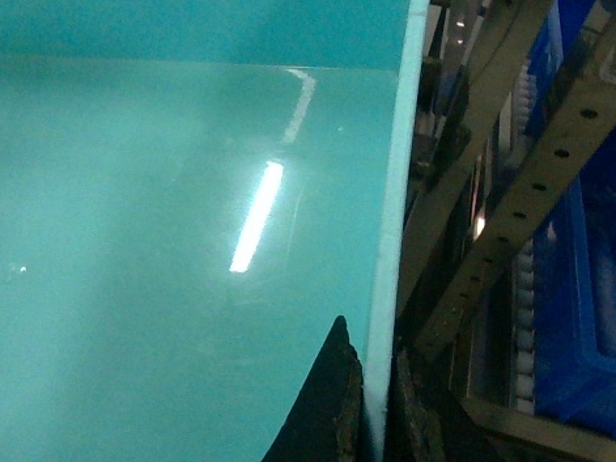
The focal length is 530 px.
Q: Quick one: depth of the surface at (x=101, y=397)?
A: 18.6cm.
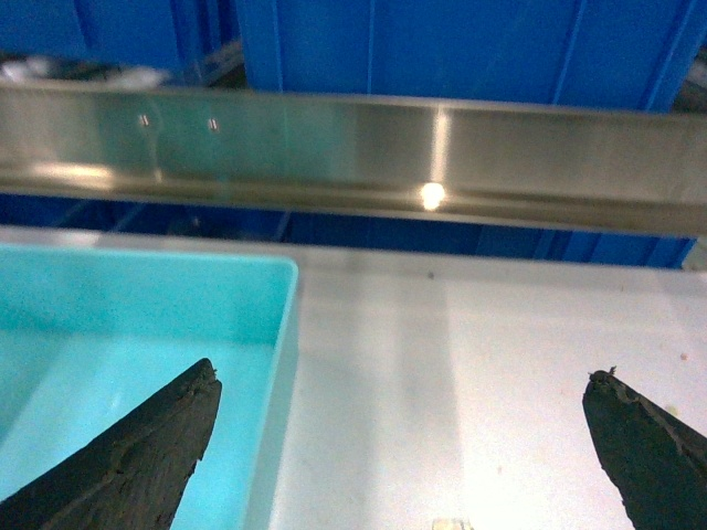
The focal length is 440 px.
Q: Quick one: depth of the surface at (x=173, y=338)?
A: 38.0cm.
